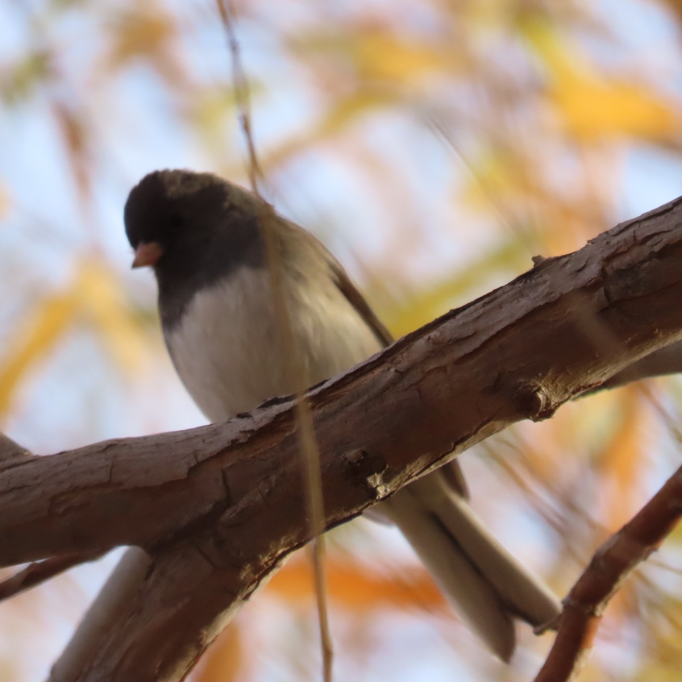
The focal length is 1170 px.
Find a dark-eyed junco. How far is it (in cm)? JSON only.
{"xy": [326, 341], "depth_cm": 27.4}
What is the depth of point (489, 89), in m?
0.200
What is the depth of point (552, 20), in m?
0.229
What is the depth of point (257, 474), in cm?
20.5
